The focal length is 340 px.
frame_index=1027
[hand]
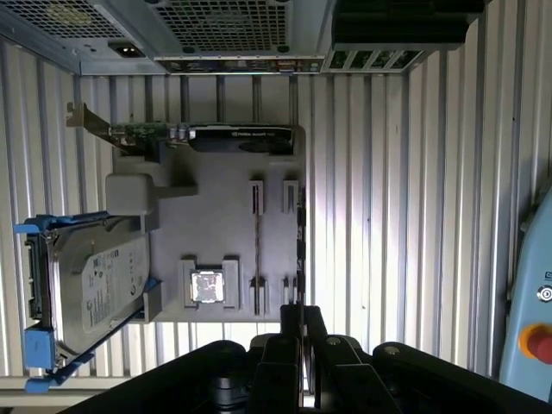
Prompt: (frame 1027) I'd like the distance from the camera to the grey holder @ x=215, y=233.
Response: 371 mm from the camera.

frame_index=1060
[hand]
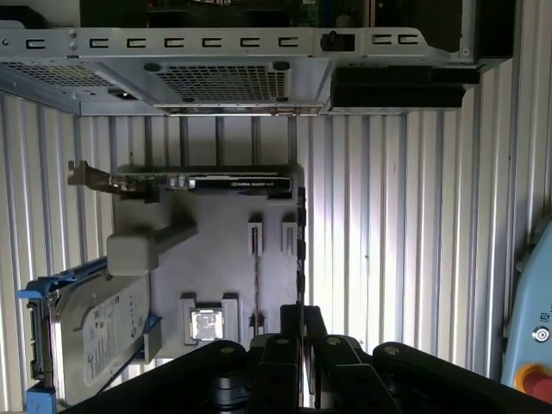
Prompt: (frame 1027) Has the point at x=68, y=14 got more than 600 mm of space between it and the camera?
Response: no

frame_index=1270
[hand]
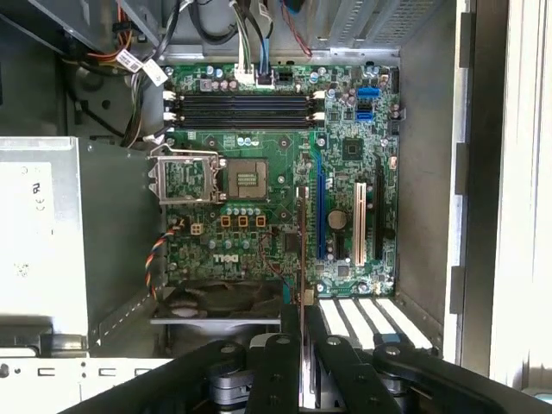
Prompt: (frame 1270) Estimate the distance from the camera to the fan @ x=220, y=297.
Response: Maybe 274 mm.

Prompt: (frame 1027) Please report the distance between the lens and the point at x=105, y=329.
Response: I'd estimate 285 mm.

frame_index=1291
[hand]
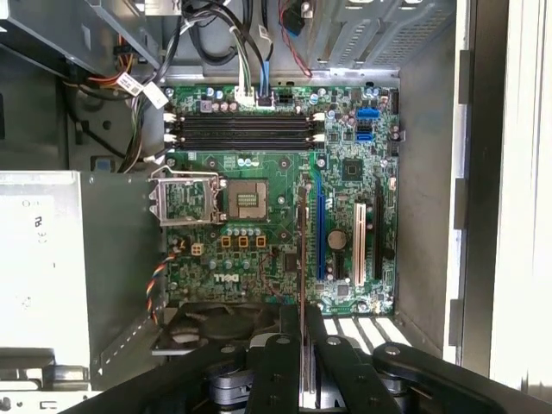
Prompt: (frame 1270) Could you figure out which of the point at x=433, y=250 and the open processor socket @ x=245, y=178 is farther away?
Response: The open processor socket @ x=245, y=178 is the more distant one.

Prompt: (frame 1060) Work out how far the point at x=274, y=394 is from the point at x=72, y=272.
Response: That's roughly 232 mm.

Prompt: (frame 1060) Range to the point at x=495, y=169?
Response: I'd estimate 369 mm.

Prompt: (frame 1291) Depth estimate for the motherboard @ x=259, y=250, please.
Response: I'd say 364 mm.

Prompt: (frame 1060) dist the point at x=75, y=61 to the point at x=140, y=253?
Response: The distance is about 126 mm.

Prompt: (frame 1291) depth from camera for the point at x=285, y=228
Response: I'd say 362 mm.

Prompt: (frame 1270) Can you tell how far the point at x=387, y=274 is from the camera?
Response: It's about 368 mm away.

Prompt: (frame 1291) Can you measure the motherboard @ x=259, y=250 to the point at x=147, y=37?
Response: Roughly 229 mm.

